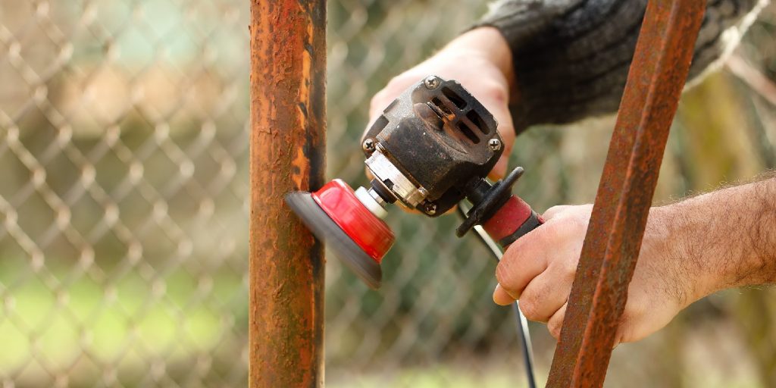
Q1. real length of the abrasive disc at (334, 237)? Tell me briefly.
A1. In real life, the abrasive disc at (334, 237) is about 92mm long.

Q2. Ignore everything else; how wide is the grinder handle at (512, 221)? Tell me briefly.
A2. For the grinder handle at (512, 221), the width is 30mm.

